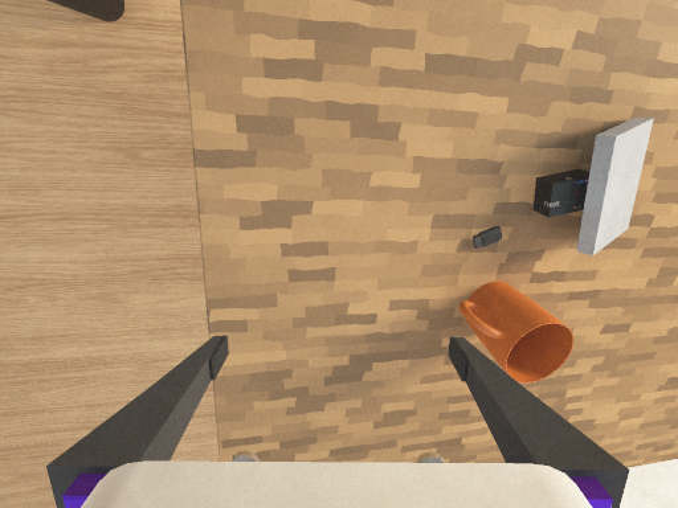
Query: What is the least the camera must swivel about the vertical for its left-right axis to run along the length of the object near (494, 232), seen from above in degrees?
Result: 19
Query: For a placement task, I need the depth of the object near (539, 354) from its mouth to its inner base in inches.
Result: 4
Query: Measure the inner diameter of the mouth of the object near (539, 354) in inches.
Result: 3
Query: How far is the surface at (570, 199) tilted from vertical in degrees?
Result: 90
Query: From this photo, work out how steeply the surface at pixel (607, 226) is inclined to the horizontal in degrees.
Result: 24
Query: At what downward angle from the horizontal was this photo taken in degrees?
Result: 62
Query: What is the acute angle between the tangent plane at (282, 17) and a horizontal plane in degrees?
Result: 0
